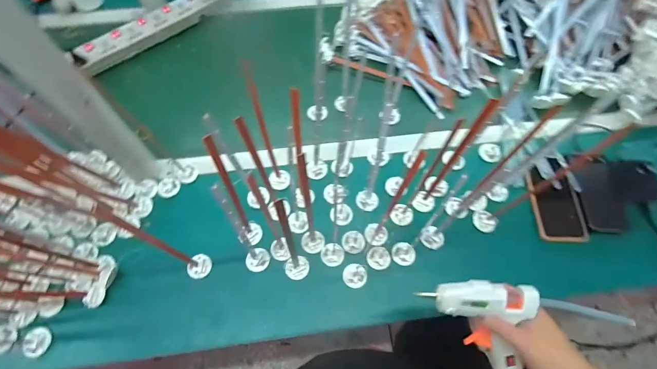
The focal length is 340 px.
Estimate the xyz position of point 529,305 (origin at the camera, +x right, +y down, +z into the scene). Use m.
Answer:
(0.228, 0.137, 0.380)

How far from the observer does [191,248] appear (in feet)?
1.915

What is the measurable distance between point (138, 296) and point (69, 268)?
0.122 m

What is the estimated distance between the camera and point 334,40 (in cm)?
73.6

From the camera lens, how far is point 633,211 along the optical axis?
59.4 cm

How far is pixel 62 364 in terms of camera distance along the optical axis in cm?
49.8

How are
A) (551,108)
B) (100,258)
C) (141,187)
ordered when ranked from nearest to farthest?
(100,258) < (141,187) < (551,108)

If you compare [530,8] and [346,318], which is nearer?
[346,318]

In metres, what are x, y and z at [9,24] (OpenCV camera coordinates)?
(-0.315, -0.158, 0.329)

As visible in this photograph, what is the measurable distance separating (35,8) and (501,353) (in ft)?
3.771

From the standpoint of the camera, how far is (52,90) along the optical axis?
39.7 cm

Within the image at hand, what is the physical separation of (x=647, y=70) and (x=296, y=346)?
1160mm

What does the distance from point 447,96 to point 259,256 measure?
484 millimetres

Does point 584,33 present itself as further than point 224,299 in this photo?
Yes

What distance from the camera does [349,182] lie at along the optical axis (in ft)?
2.071

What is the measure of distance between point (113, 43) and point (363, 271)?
0.696m

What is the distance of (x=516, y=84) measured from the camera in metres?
0.728

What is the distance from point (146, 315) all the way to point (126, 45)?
1.844 ft

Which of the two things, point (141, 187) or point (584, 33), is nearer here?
point (141, 187)

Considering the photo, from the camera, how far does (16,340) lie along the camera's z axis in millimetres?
500

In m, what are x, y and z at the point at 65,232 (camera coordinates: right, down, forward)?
(-0.453, 0.082, 0.575)

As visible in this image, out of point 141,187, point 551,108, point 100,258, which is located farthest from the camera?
point 551,108

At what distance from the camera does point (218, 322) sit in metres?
0.542
